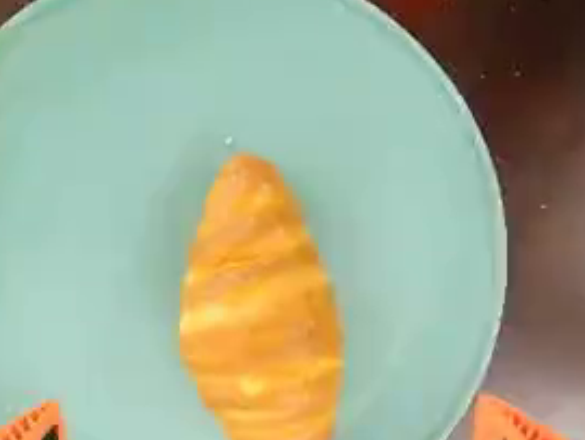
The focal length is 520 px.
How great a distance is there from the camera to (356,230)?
22.3 centimetres

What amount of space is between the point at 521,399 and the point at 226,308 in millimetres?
154

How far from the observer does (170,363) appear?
0.216 meters

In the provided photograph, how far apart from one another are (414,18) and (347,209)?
0.089 m

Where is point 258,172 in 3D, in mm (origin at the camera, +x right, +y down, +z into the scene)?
(-14, -18, 212)

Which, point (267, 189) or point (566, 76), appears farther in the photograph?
point (566, 76)

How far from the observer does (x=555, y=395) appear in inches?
9.74

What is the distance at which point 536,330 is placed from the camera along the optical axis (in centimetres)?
24.7

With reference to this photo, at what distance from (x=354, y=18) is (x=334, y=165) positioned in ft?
0.190

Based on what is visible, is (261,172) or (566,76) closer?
(261,172)

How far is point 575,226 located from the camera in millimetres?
250

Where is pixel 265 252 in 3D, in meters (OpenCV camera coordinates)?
(-0.011, 0.013, 0.200)

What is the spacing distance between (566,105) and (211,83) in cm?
16.0

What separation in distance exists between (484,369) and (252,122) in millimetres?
146

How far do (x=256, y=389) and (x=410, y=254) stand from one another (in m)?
0.086

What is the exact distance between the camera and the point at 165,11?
21.9 cm

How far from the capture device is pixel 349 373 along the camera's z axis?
0.221m

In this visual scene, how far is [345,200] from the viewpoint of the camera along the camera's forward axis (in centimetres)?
22.3

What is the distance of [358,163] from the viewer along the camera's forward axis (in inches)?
8.80

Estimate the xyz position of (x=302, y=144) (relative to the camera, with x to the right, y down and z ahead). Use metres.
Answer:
(0.004, -0.030, 0.223)
